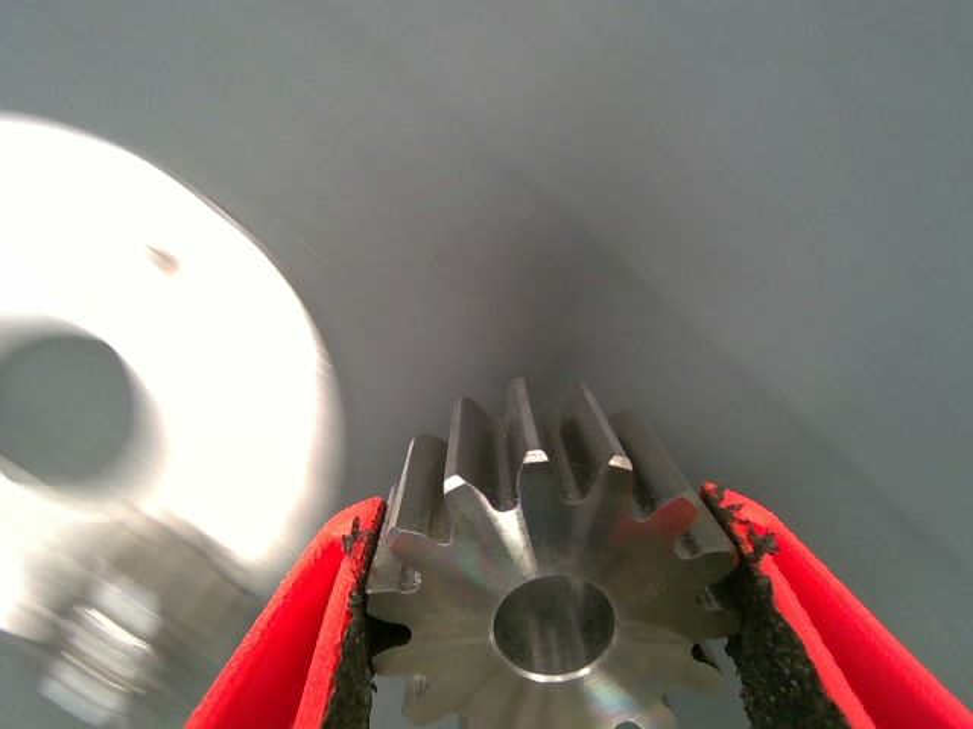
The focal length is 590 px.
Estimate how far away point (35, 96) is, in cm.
13.7
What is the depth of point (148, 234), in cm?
14.3
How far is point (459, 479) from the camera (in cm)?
7.1
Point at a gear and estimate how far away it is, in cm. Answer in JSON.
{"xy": [552, 558], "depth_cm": 7.3}
